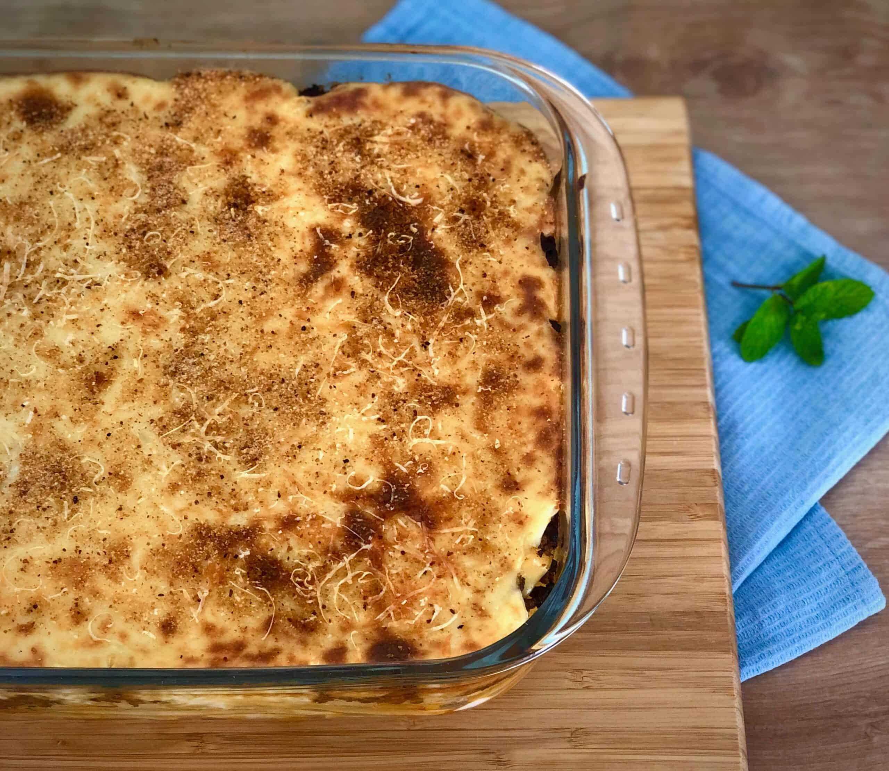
<question>Planning a pinch grasp on the glass dish handle at (603, 362): how wide is it?</question>
<answer>3 centimetres</answer>
<question>Planning a pinch grasp on the mint sprig at (799, 312): how wide is it?</question>
<answer>4 centimetres</answer>
<question>How far away from the viewer does the glass dish handle at (603, 362) sit?</question>
<answer>49 centimetres</answer>
<question>Give me the range from the camera to the mint sprig at (799, 312).</question>
<answer>53 centimetres</answer>
